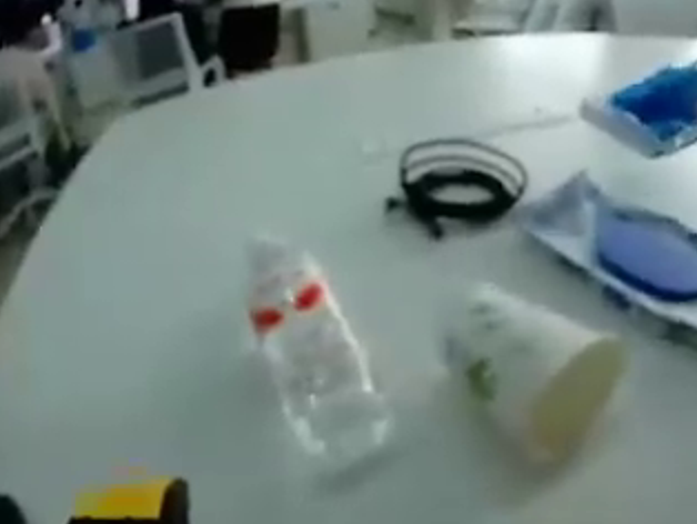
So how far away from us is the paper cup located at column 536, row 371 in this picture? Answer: That's 7.2in.
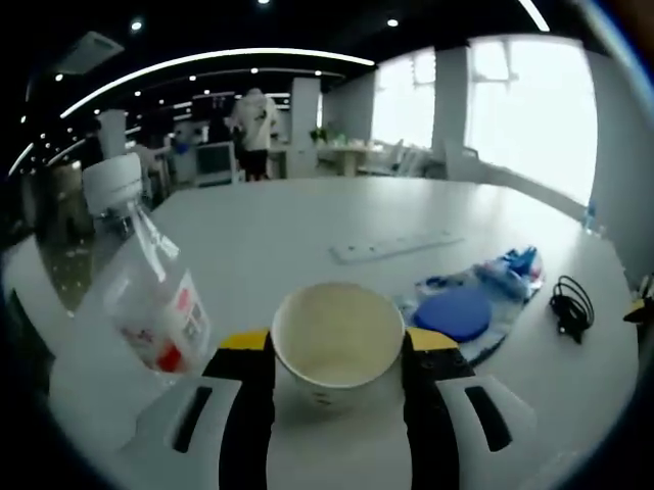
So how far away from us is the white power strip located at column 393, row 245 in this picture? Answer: That's 14.3in.
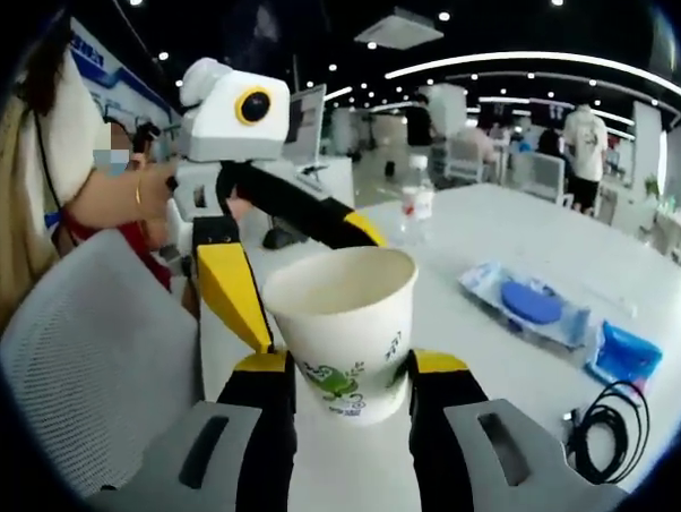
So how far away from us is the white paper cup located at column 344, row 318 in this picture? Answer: That's 2.9in.
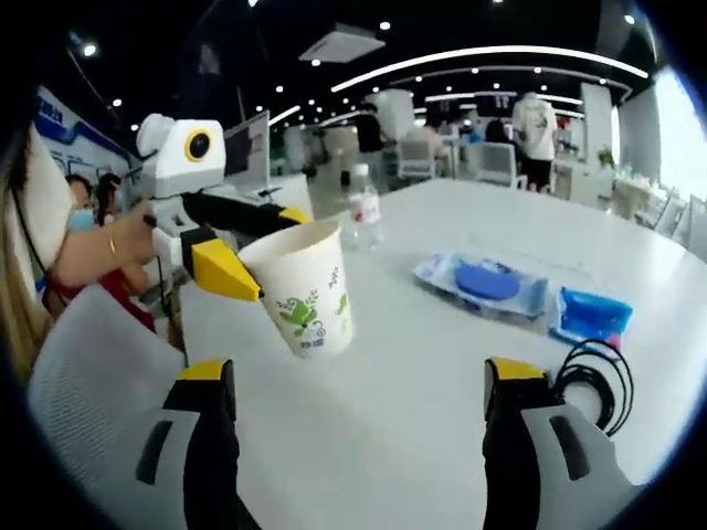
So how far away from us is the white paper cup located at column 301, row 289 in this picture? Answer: That's 4.8in.
